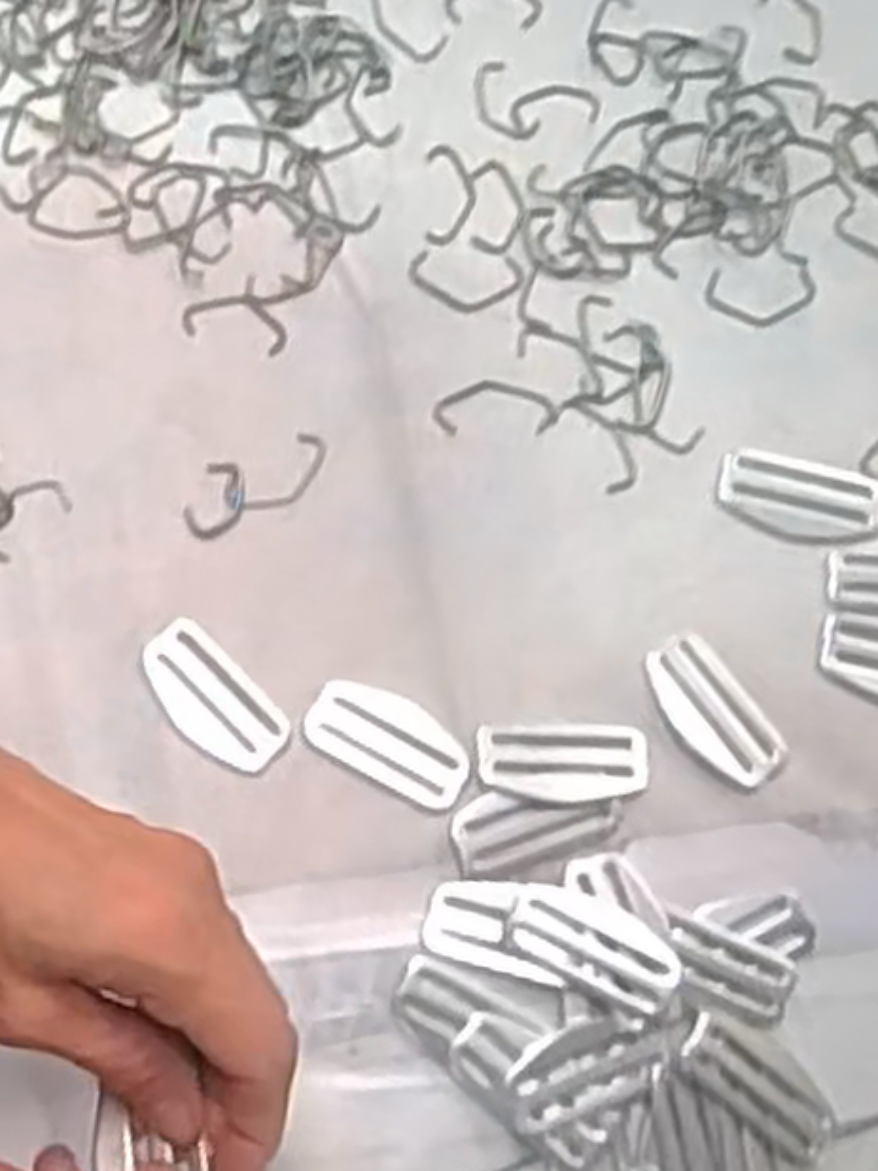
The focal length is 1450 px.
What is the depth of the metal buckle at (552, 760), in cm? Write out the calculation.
Endpoints: (476, 764), (649, 764)
Actual span ~ 6.0 cm
Apparent span = 649 - 476 = 173 px
Depth = focal length * actual span / apparent span = 1450 * 6.0 / 173 = 50.3 cm
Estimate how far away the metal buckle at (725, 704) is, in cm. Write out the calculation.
Endpoints: (657, 648), (766, 783)
Actual span ~ 6.2 cm
Apparent span = sqrt((766 - 657)**2 + (783 - 648)**2) = 174 px
Depth = focal length * actual span / apparent span = 1450 * 6.2 / 174 = 51.7 cm
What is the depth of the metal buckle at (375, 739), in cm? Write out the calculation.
Endpoints: (315, 700), (466, 783)
Actual span ~ 6.1 cm
Apparent span = sqrt((466 - 315)**2 + (783 - 700)**2) = 172 px
Depth = focal length * actual span / apparent span = 1450 * 6.1 / 172 = 51.4 cm
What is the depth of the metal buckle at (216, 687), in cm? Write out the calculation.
Endpoints: (150, 639), (271, 765)
Actual span ~ 6.2 cm
Apparent span = sqrt((271 - 150)**2 + (765 - 639)**2) = 175 px
Depth = focal length * actual span / apparent span = 1450 * 6.2 / 175 = 51.4 cm
